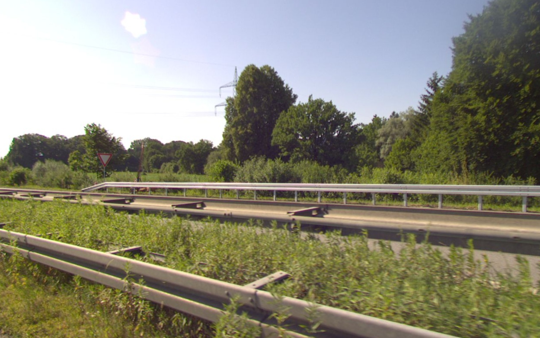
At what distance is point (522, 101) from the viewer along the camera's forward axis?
1386 inches

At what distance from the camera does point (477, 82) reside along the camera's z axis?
3743 cm

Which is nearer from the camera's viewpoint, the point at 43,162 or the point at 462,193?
the point at 462,193

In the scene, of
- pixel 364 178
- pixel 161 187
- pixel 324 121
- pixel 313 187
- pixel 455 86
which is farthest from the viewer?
pixel 324 121

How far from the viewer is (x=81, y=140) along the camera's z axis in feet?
143

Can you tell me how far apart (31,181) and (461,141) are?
164 ft

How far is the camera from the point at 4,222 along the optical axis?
310 inches

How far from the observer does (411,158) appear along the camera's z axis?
2168 inches

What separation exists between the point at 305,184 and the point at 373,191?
6.07m

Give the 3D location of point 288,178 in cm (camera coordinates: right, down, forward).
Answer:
(103, 51, 2336)

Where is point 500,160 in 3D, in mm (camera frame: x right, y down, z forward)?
(20382, -704, 37218)

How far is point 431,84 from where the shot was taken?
182 ft

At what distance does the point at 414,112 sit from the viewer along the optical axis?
5765 centimetres

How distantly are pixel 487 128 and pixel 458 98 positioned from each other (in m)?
5.10

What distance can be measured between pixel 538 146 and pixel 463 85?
7.95 m

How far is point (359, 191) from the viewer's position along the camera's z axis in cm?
1691

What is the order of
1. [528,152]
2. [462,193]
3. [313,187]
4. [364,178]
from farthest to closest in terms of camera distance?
[528,152] → [364,178] → [313,187] → [462,193]

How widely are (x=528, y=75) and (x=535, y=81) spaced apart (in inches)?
30.5

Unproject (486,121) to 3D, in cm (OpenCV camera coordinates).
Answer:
(1858, -398, 3633)

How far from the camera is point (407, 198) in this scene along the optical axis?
1796 centimetres

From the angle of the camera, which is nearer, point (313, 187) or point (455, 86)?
point (313, 187)

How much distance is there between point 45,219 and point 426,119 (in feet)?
182
